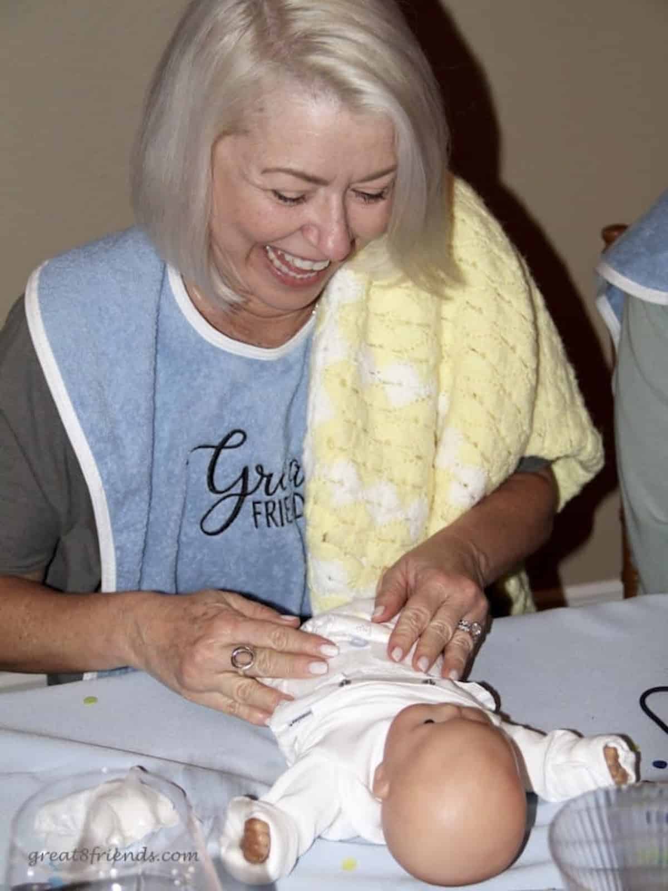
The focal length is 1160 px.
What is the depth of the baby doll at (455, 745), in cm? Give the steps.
Opposite edges: (277, 745), (632, 745)
Real size ~ 29.1 cm
Apparent size = 632 - 277 = 355 px
Depth = focal length * real size / apparent size = 1160 * 29.1 / 355 = 95.1 cm
